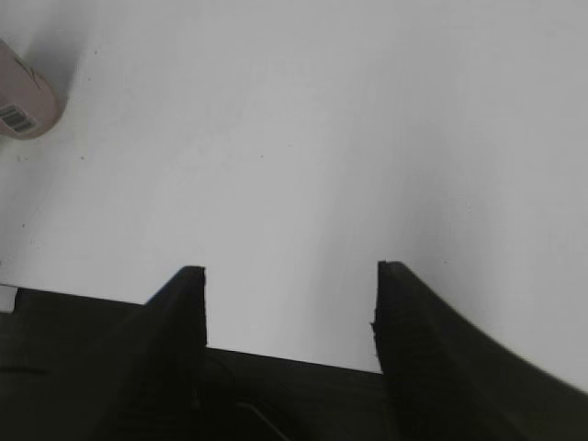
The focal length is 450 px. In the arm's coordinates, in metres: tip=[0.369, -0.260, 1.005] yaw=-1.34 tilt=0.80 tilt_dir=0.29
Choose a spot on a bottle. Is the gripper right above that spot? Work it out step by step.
Bottle: at (29, 107)
Going straight down, the gripper lands at: (308, 352)
Offset right in the picture ≈ -0.232 m
Offset up in the picture ≈ 0.201 m
Picture right, in the arm's axes = (cos(yaw), sin(yaw)) = (cos(-1.34), sin(-1.34)) = (0.229, -0.973)
Picture up, in the arm's axes = (-sin(yaw), cos(yaw)) = (0.973, 0.229)
Move = offset right × picture right + offset up × picture up = -0.232 × (0.229, -0.973) + 0.201 × (0.973, 0.229) = (0.142, 0.272) m
Goal = tip + move = (0.369, -0.260) + (0.142, 0.272) = (0.511, 0.012) m
Distance to move = √(0.142² + 0.272²) = 0.307 m
Lined up (within 0.02 m)? 0.307 ≥ 0.02, so no
